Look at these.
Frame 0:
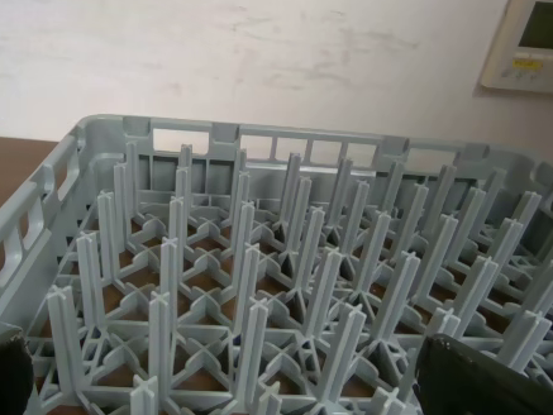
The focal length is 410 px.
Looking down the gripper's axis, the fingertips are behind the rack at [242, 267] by 15.8 cm.
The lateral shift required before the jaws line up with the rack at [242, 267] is 1.0 cm to the right.
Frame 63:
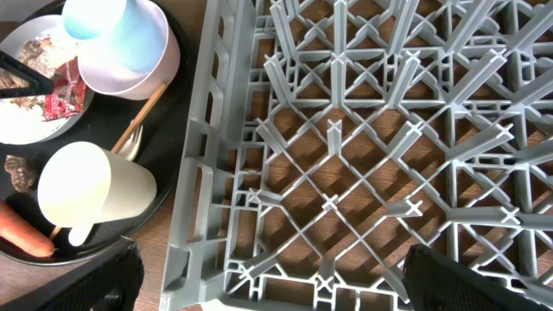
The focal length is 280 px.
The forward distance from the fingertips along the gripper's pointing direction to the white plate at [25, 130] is 28.4 cm.
